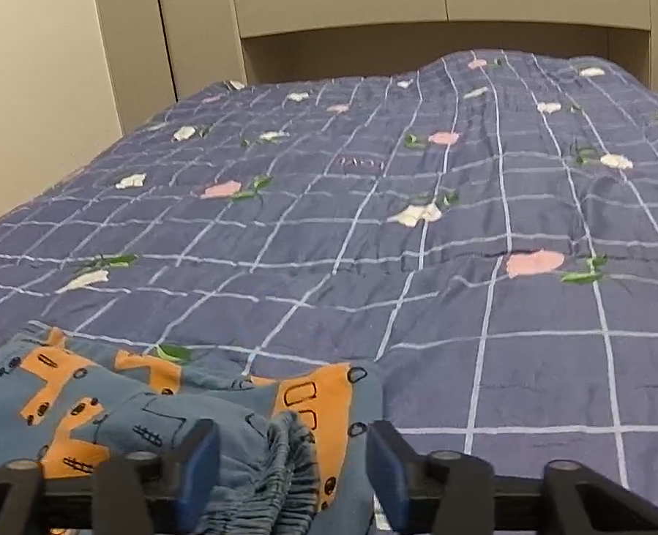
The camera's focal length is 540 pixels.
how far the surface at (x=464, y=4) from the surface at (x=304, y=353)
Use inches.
Approximately 61.9 in
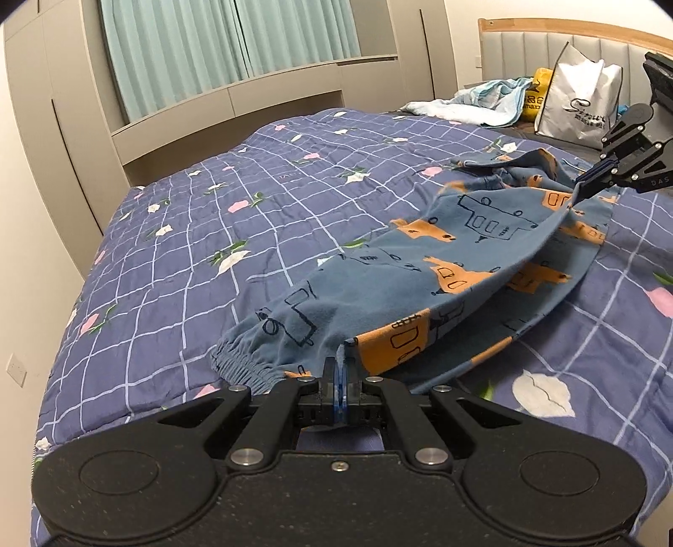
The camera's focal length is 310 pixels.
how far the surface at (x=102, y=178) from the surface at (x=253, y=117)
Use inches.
Approximately 37.6 in
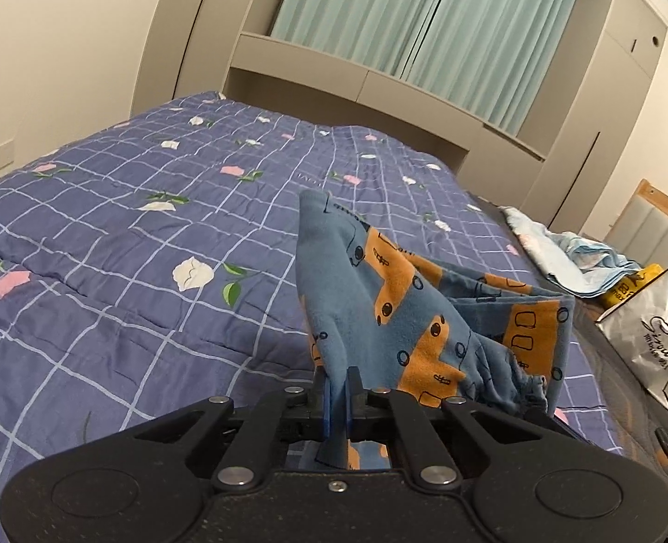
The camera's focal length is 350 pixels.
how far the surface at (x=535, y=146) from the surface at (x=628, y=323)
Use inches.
Approximately 64.6 in
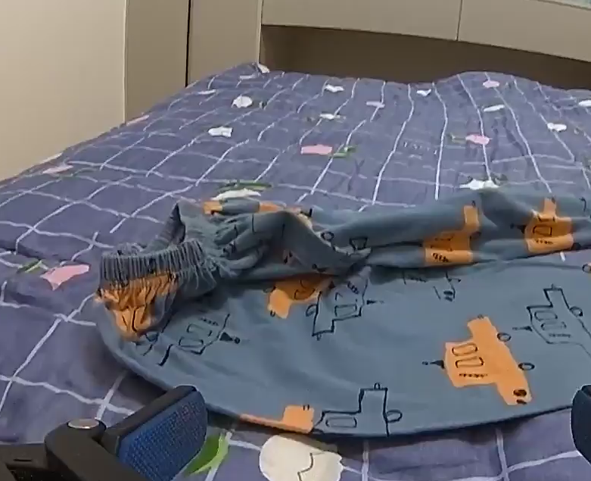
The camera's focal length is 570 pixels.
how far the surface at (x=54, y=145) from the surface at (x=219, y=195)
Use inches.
Approximately 54.8 in
